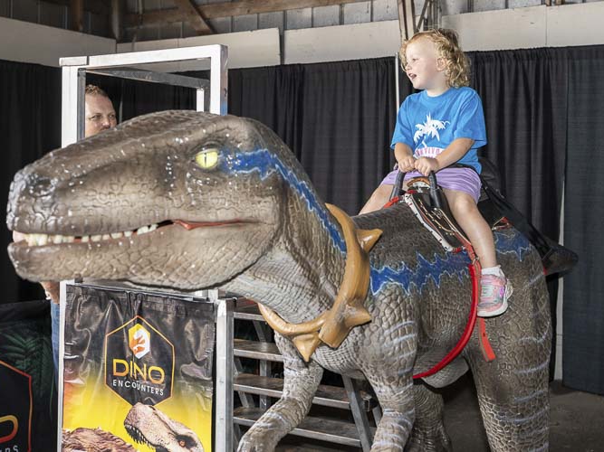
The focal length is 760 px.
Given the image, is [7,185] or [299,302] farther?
[7,185]

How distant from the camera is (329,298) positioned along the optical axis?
132 cm

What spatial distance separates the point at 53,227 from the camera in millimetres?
972

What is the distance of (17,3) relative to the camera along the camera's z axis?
727cm

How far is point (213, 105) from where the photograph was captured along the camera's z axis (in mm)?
2415

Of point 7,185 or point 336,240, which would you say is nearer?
point 336,240

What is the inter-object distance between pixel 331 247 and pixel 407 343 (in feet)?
0.82

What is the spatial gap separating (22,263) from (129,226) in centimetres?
14

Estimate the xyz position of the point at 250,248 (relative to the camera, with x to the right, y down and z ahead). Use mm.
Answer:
(-77, 33, 1136)

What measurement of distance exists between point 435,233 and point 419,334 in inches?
10.8

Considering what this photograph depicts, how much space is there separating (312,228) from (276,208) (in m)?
0.11

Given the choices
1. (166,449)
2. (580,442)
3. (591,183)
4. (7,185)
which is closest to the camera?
(166,449)

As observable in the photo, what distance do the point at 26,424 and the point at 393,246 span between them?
2.77 m

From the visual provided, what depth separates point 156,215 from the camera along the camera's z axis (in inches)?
40.6

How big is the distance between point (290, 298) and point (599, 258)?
464 centimetres

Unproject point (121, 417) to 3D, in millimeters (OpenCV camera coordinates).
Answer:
(-689, 732, 2898)

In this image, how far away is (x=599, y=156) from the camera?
5.35 meters

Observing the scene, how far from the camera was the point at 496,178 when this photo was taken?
2173mm

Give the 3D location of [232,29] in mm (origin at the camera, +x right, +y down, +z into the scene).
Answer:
(-684, -1933, 7439)

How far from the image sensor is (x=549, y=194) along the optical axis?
5.58 metres

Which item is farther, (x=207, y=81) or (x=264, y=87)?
(x=264, y=87)

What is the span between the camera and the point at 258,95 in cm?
681

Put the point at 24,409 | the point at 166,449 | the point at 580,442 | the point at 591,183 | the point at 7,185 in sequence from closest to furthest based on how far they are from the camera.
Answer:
the point at 166,449 < the point at 24,409 < the point at 580,442 < the point at 591,183 < the point at 7,185
